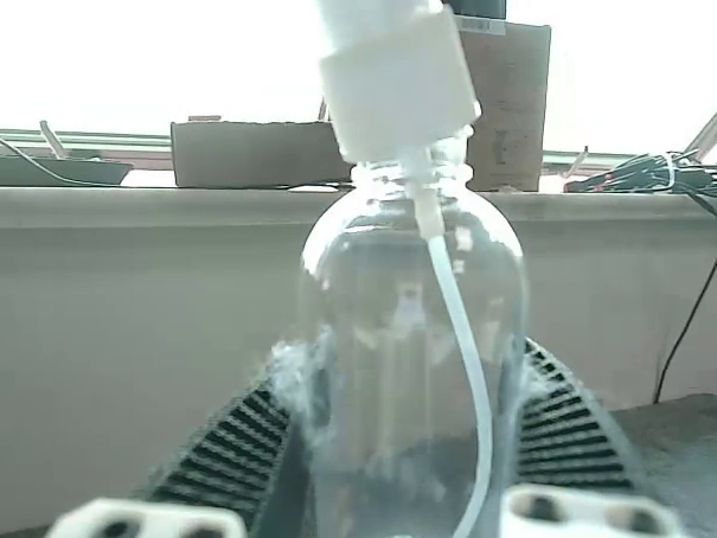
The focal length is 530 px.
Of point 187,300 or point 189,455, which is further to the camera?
point 187,300

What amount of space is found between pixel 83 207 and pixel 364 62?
35.0 centimetres

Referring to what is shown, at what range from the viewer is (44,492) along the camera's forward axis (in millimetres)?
410

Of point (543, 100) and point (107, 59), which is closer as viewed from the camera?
point (543, 100)

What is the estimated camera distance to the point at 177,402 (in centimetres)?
44.0

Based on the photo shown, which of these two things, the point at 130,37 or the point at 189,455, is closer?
the point at 189,455

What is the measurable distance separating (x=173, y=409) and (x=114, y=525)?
39.1cm

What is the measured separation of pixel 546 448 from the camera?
0.091 metres

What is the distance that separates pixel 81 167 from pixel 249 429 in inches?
14.27

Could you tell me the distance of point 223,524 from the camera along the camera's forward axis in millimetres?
75

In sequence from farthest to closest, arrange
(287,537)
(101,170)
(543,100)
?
(543,100), (101,170), (287,537)

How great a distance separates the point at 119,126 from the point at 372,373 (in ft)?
2.609

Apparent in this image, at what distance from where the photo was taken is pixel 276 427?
0.333ft

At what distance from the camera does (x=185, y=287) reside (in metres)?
0.434

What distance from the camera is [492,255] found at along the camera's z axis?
9.9 centimetres

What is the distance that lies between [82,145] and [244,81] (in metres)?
0.247

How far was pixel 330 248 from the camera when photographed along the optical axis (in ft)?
0.338

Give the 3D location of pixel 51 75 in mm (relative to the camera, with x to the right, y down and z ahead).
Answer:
(-408, -257, 714)

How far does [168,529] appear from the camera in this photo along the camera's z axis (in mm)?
74

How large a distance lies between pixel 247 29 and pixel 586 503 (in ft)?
2.613

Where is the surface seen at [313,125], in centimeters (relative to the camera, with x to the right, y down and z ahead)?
(-3.6, -11.4, 42.6)

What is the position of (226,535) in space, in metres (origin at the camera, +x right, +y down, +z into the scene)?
(-0.018, 0.036, 0.073)

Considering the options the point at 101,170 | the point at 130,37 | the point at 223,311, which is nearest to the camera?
the point at 101,170
